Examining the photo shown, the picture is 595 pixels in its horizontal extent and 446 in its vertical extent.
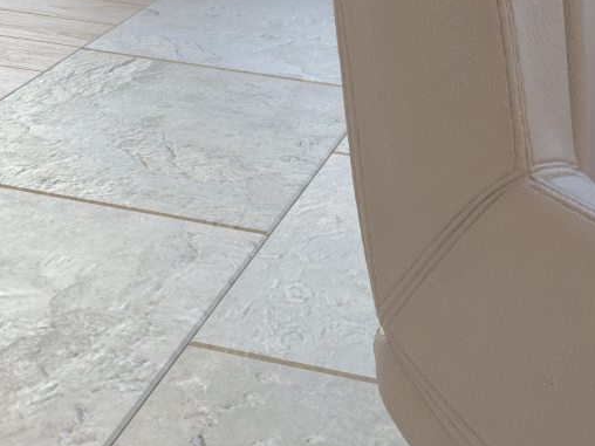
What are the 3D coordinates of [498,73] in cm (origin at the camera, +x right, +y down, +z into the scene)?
(13, -9, 67)

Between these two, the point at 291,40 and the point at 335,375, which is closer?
the point at 335,375

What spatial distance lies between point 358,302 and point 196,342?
26 cm

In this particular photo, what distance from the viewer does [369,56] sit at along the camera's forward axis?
74cm

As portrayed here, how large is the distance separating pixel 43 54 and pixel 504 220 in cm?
194

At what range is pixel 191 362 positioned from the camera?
1371 millimetres

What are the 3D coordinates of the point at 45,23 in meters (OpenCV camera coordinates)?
(-0.61, -0.46, 2.64)

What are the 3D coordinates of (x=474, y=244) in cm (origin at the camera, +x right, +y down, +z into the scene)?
(12, 1, 69)

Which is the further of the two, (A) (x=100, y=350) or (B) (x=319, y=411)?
(A) (x=100, y=350)

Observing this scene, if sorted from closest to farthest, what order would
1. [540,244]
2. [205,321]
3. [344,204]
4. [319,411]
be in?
1. [540,244]
2. [319,411]
3. [205,321]
4. [344,204]

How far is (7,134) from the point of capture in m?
2.04

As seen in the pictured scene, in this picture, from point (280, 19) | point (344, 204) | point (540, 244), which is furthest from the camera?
point (280, 19)

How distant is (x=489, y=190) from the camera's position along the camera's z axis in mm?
677

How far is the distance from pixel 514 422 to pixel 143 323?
88 cm

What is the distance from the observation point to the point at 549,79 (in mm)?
720

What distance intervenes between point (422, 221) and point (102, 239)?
1029 mm

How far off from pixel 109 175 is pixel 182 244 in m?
0.29

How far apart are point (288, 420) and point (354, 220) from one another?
1.86ft

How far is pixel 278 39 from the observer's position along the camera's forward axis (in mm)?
2598

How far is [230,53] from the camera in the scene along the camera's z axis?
2.50 meters

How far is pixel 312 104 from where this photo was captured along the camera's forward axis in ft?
7.30

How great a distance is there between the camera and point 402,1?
70cm

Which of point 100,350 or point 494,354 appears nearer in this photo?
point 494,354
